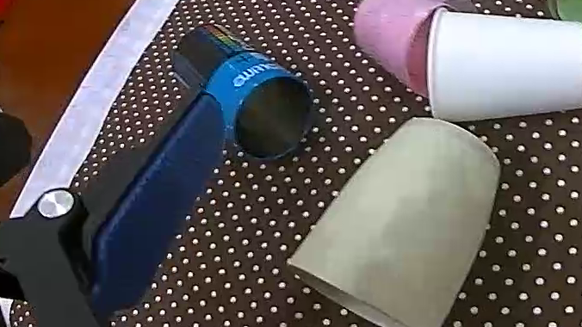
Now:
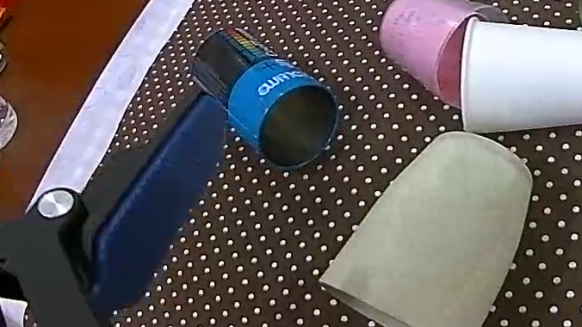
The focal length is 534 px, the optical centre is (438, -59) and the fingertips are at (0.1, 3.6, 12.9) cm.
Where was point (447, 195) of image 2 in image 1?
[413, 182]
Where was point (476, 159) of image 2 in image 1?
[443, 147]
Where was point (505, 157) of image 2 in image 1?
[472, 145]
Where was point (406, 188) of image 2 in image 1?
[372, 176]
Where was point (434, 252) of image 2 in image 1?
[402, 239]
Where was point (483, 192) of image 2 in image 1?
[449, 179]
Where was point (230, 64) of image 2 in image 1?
[208, 58]
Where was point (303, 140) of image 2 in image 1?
[283, 133]
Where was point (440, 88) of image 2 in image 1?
[411, 79]
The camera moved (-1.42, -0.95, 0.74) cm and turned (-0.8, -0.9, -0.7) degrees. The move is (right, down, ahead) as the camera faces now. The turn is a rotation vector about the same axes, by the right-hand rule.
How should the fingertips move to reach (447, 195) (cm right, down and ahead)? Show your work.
Same point in image 1: (413, 182)
Lens distortion: too large to triangulate
Estimated depth ≈ 22.9 cm
Right of the camera ≈ 0.4 cm
Down from the camera ≈ 11.9 cm
Offset = (right, down, depth) − fingertips = (0.4, 11.9, 22.9) − (0.1, 3.6, 12.9) = (0.3, 8.3, 10.0) cm
Between the fingers? no
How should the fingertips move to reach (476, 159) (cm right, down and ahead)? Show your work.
Same point in image 1: (443, 147)
Lens distortion: too large to triangulate
Estimated depth ≈ 24.4 cm
Right of the camera ≈ 1.8 cm
Down from the camera ≈ 10.7 cm
Offset = (right, down, depth) − fingertips = (1.8, 10.7, 24.4) − (0.1, 3.6, 12.9) = (1.7, 7.1, 11.5) cm
Between the fingers? no
